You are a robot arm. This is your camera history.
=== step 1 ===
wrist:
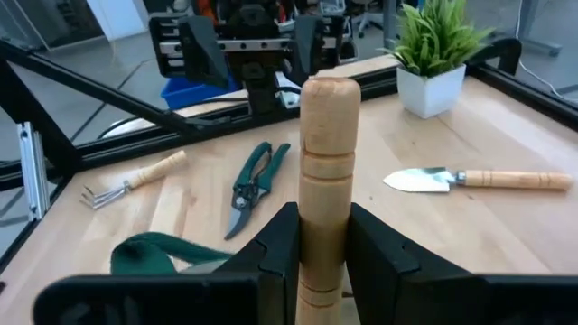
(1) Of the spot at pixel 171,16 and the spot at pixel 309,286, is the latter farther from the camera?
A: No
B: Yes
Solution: A
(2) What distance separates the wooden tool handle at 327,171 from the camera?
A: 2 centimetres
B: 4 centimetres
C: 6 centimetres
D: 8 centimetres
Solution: D
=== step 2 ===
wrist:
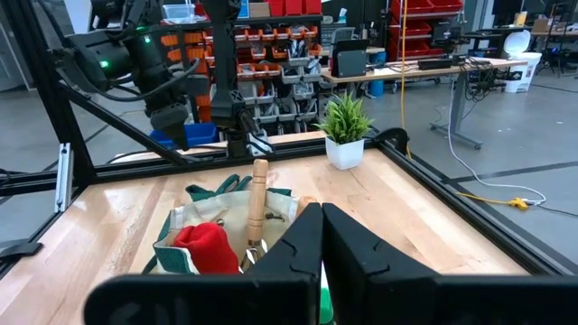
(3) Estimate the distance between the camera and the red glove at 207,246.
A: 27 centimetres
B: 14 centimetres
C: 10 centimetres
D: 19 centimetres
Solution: A
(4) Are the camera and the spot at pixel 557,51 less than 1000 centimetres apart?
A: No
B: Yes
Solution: B
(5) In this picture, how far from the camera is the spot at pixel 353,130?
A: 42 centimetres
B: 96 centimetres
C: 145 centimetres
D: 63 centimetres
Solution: D
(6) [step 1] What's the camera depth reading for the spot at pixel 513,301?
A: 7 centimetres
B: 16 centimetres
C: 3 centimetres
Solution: C
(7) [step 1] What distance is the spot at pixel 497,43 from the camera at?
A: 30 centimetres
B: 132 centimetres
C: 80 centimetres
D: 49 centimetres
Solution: D
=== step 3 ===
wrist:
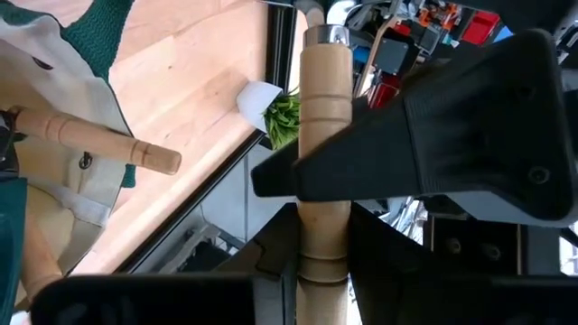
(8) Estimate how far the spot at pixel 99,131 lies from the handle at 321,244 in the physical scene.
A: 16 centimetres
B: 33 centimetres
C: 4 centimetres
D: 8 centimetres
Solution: A
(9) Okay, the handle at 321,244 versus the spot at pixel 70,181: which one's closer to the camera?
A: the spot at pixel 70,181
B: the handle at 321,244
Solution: B
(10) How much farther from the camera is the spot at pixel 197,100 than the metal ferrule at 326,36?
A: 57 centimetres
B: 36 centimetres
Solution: B
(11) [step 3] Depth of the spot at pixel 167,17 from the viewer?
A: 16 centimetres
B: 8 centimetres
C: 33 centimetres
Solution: C
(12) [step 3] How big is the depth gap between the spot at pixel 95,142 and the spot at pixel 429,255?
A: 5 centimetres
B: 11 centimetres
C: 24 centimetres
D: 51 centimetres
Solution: B
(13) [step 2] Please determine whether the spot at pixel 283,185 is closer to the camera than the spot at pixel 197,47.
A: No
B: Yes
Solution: B
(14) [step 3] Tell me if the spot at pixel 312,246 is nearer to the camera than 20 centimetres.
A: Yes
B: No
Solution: A
